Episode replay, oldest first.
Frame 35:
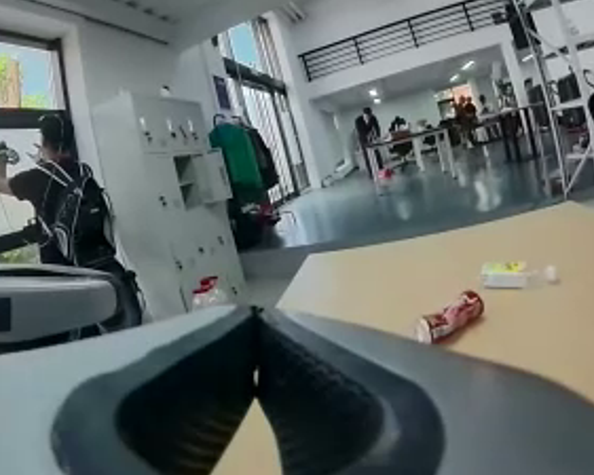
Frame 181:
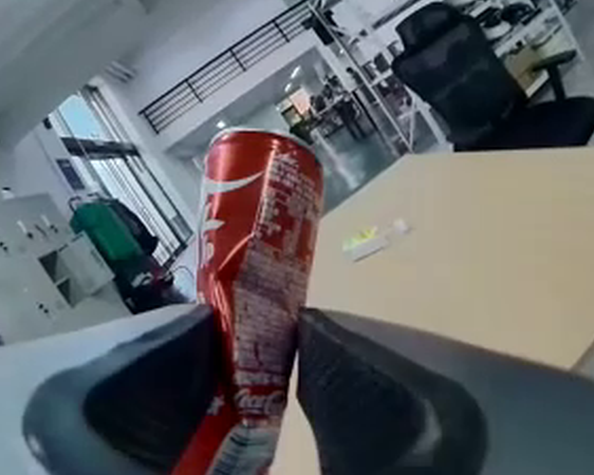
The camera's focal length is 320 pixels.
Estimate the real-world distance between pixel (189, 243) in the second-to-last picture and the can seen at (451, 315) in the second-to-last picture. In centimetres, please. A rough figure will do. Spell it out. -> one hundred ninety-one centimetres
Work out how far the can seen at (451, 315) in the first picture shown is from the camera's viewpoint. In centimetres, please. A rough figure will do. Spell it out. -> fifty-eight centimetres
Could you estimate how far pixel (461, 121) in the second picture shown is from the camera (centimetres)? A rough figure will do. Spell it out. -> one hundred twenty-six centimetres
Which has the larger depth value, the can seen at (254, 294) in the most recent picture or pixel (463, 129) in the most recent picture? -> pixel (463, 129) in the most recent picture
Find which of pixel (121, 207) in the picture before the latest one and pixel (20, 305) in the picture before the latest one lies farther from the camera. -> pixel (121, 207) in the picture before the latest one
